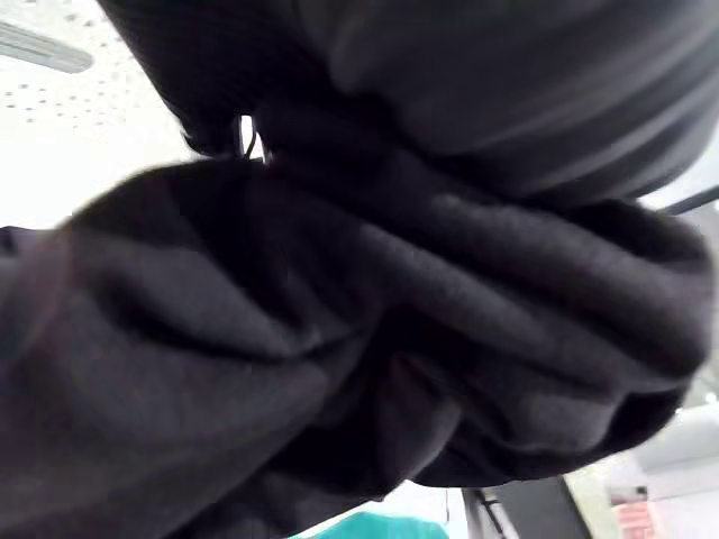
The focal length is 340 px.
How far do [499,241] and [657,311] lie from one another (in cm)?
3.1

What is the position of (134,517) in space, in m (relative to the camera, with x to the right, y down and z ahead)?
(-0.047, 0.048, 0.068)

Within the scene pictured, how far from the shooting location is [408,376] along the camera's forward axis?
0.229 feet

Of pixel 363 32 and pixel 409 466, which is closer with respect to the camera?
pixel 363 32

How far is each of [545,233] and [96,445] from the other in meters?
0.090

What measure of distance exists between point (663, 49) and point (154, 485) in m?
0.113

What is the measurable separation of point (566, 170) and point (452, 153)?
21mm

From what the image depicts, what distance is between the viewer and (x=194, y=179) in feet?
0.210

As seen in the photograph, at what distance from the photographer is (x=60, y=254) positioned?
0.205 feet

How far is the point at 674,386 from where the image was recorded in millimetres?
66

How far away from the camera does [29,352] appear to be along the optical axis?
61 millimetres

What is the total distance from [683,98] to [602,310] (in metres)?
0.038

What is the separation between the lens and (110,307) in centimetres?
6.1

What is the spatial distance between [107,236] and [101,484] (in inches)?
1.86

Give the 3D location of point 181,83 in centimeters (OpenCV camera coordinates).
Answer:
(-3.8, -4.0, 6.9)

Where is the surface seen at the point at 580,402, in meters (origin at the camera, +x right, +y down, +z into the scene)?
(0.041, 0.024, 0.066)

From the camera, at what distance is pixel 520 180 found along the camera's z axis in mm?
62

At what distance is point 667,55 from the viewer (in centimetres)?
4.8

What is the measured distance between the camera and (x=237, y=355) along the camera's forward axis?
0.063m
